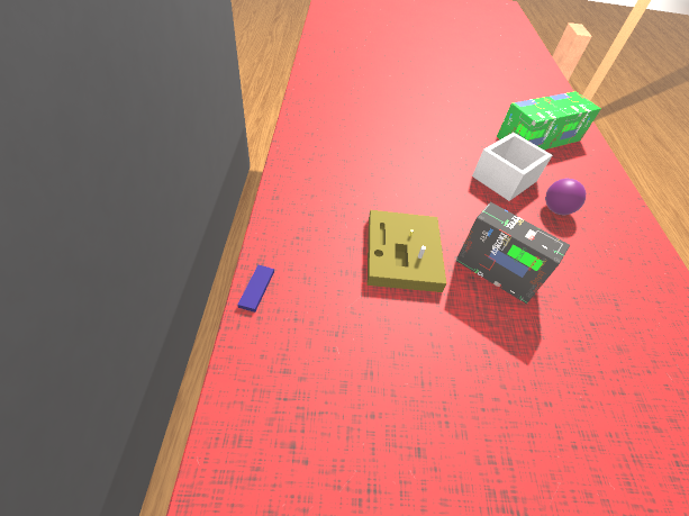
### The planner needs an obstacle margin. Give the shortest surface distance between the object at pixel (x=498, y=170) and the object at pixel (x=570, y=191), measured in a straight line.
3.2 cm.

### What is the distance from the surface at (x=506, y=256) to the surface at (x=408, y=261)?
12.0 cm.

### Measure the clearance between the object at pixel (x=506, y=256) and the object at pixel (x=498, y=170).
13.7 cm.

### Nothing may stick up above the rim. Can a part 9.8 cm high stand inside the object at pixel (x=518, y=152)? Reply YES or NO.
NO.

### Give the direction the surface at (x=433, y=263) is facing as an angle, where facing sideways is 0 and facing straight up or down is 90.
90°.

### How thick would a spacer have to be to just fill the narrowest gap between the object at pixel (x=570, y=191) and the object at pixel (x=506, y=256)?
14.6 cm.

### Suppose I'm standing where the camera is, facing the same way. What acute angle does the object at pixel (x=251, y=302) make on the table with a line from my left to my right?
76°.

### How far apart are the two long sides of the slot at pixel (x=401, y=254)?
1.7 cm.

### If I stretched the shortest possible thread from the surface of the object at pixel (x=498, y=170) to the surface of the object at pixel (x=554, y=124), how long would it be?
3.5 cm.

